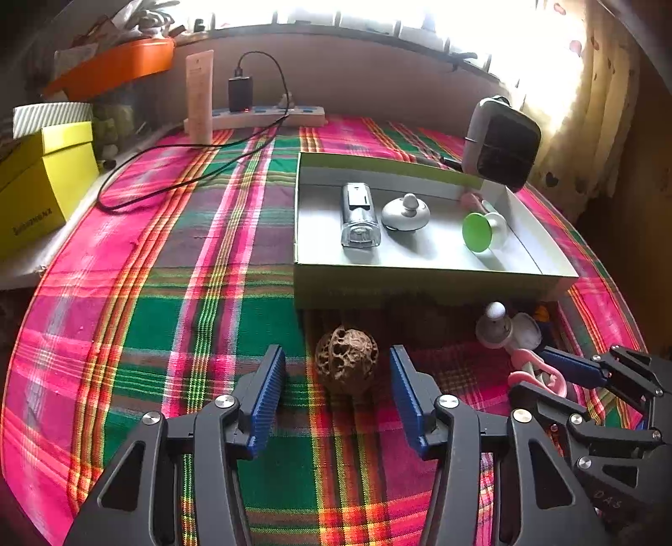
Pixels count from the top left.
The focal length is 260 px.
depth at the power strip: 0.357 m.
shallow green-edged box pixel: (420, 286)
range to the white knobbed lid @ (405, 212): 0.189 m.
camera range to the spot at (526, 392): 0.106 m.
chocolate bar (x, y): Can't see any chocolate bar.
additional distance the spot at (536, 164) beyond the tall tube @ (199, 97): 0.322 m.
